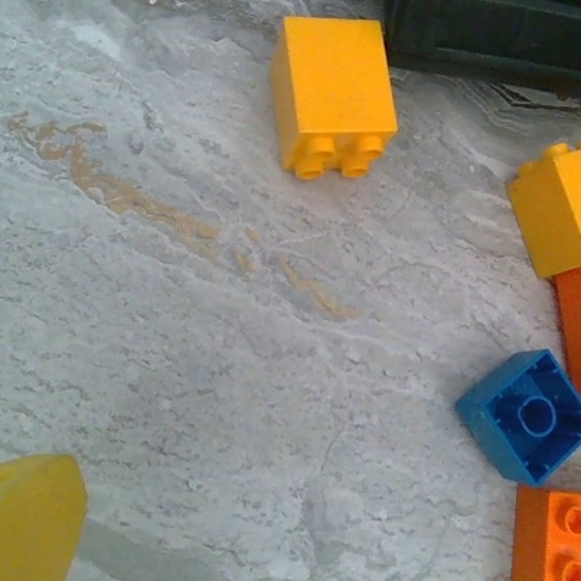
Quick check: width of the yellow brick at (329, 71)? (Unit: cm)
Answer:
3.9 centimetres
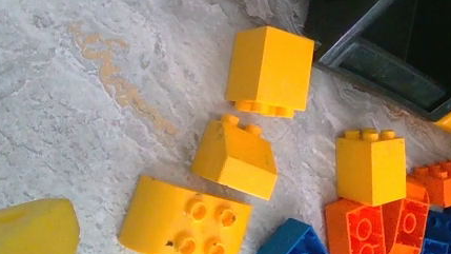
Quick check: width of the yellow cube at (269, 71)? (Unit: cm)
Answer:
4.3 centimetres
